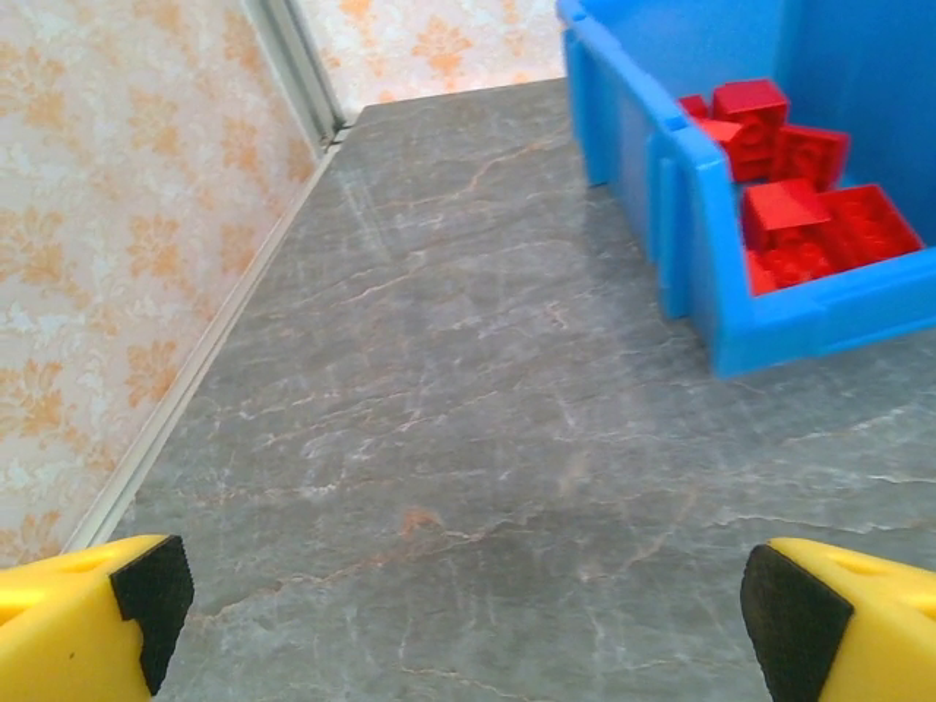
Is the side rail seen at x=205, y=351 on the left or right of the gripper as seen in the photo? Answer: left
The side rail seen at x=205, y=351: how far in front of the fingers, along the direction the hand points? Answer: 287 mm
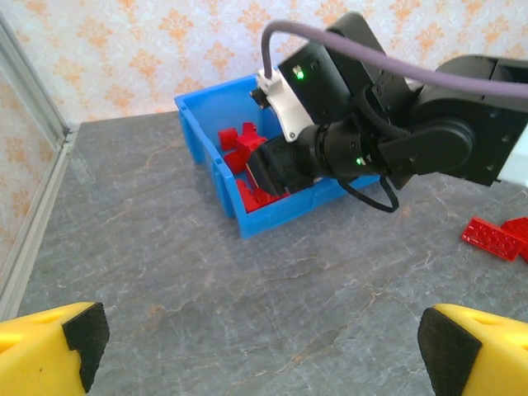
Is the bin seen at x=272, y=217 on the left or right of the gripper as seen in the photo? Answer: right
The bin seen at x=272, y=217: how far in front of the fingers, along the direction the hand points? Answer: 312 mm
